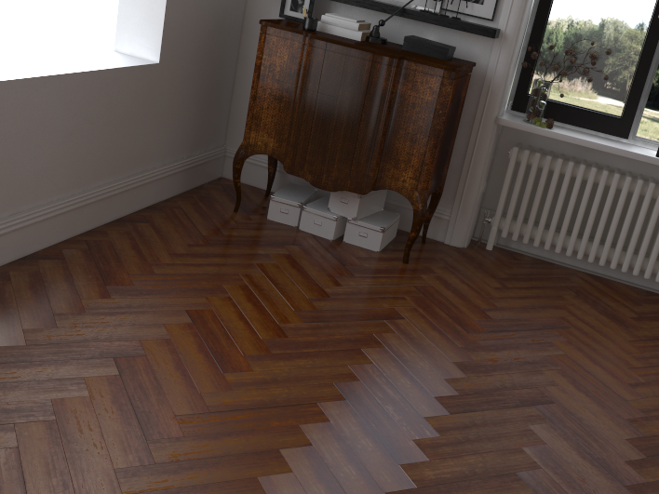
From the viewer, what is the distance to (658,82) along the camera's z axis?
25.8ft

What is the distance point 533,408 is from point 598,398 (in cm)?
41

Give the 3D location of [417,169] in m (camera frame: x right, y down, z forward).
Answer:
(0.51, -0.45, 4.78)

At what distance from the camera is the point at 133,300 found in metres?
3.86

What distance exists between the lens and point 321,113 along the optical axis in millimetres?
4835

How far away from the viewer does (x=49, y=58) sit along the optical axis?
14.0 feet

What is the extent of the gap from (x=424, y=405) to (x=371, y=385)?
0.24 m

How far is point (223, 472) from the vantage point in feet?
9.15

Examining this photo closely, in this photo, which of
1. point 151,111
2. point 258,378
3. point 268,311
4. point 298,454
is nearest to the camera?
point 298,454

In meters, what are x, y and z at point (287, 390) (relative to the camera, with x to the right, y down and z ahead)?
(-0.17, 0.58, 3.35)

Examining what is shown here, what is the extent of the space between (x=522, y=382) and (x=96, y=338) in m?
1.90

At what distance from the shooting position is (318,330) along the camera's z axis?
12.9 feet

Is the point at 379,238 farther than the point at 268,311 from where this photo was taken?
Yes

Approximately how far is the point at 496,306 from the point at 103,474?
2583 millimetres

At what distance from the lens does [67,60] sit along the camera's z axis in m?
4.30

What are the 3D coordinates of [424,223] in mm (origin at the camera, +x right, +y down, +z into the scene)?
(624, -152, 5368)

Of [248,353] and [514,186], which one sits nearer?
[248,353]

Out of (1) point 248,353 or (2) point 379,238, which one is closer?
(1) point 248,353

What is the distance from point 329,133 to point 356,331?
54.7 inches

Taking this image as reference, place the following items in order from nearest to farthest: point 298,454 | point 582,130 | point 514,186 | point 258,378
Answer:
1. point 298,454
2. point 258,378
3. point 582,130
4. point 514,186

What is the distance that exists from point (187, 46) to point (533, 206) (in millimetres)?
2416

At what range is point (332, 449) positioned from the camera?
9.91ft

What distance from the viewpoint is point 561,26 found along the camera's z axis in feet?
16.9
